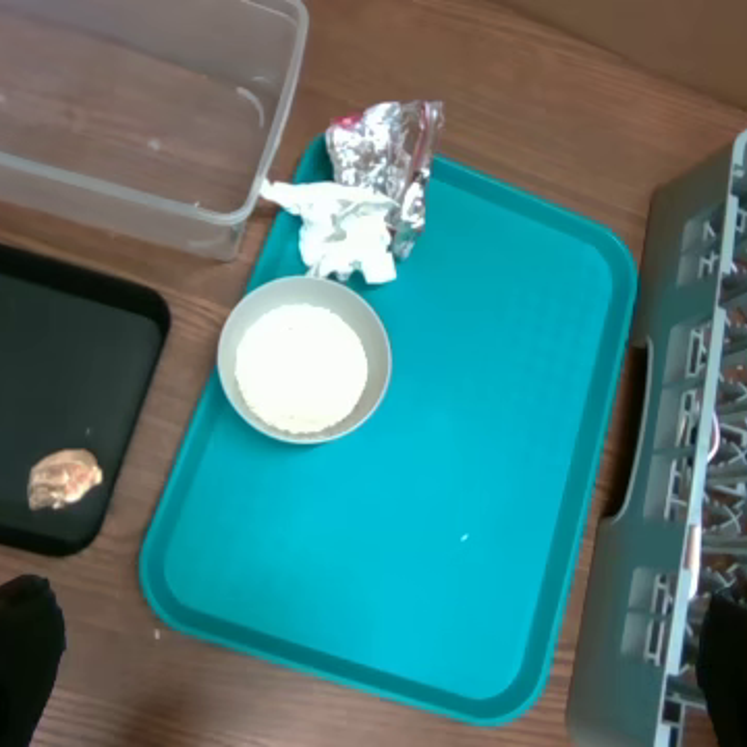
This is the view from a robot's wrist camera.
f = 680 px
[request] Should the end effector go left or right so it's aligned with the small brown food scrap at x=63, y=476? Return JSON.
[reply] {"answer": "left"}
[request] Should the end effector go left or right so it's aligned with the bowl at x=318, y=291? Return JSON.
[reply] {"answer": "left"}
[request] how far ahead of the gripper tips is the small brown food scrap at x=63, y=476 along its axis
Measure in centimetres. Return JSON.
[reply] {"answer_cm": 29.9}
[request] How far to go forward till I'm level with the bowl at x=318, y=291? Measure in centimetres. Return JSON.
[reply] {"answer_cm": 40.2}
